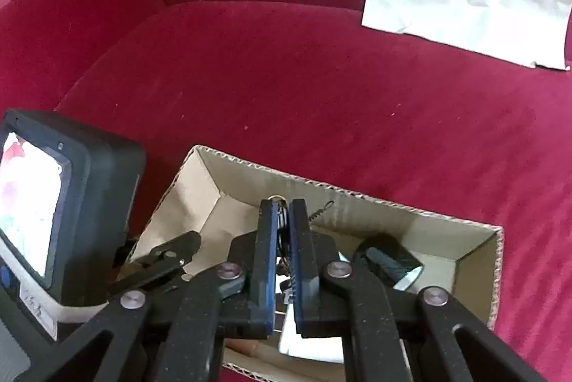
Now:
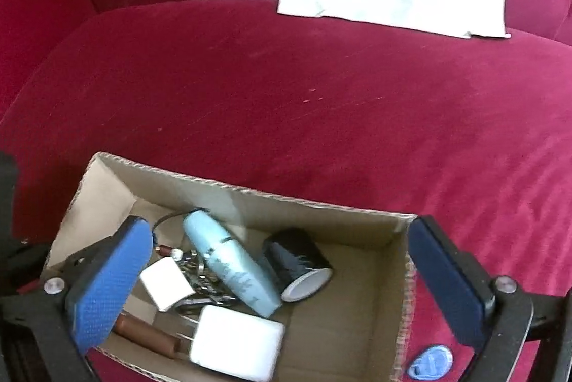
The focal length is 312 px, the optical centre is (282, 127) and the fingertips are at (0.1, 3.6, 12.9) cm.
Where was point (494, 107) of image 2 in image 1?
[553, 137]
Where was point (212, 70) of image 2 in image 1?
[298, 75]
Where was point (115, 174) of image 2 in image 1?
[207, 169]
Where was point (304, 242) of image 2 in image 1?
[396, 248]
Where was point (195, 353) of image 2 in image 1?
[284, 345]
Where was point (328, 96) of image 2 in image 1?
[410, 112]
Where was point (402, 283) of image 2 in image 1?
[490, 287]
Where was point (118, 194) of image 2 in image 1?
[206, 188]
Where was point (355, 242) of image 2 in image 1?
[437, 252]
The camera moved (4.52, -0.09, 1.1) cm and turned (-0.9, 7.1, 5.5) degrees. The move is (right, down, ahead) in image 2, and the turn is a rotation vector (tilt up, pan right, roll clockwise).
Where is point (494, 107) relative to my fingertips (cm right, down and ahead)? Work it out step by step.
Same point in image 1: (553, 137)
Lens distortion: too large to triangulate
Depth ≈ 26.5 cm
Right of the camera ≈ 21.7 cm
Down from the camera ≈ -2.0 cm
From the fingertips = (right, down, depth) - fingertips = (21.7, -2.0, 26.5) - (0.1, 3.6, 12.9) = (21.6, -5.6, 13.6) cm
Between the fingers? no
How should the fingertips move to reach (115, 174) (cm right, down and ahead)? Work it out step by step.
Same point in image 1: (207, 169)
Lens distortion: too large to triangulate
Depth ≈ 21.2 cm
Right of the camera ≈ -12.7 cm
Down from the camera ≈ 3.5 cm
From the fingertips = (right, down, depth) - fingertips = (-12.7, 3.5, 21.2) - (0.1, 3.6, 12.9) = (-12.8, -0.1, 8.3) cm
Between the fingers? no
